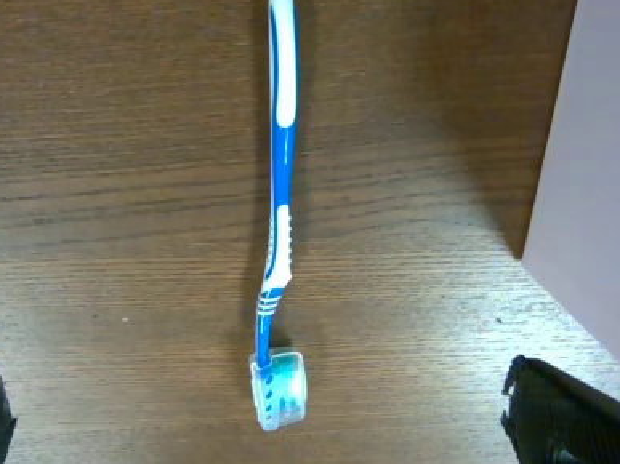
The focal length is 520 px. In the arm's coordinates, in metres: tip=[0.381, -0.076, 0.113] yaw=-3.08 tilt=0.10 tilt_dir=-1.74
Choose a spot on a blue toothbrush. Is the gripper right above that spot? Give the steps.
Blue toothbrush: pixel (274, 364)
Where the gripper would land: (255, 183)
Error right in the picture ≈ 0.009 m
Error up in the picture ≈ -0.082 m
Picture right, in the arm's axes = (cos(yaw), sin(yaw)) = (cos(-3.08), sin(-3.08)) = (-0.998, -0.062)
Picture up, in the arm's axes = (-sin(yaw), cos(yaw)) = (0.062, -0.998)
Move = error right × picture right + error up × picture up = 0.009 × (-0.998, -0.062) + (-0.082) × (0.062, -0.998) = (-0.014, 0.081) m
Target = tip + move = (0.381, -0.076) + (-0.014, 0.081) = (0.367, 0.005) m
Length of the move = √((-0.014)² + 0.081²) = 0.082 m
Lined up (within 0.02 m)? 0.082 ≥ 0.02, so no
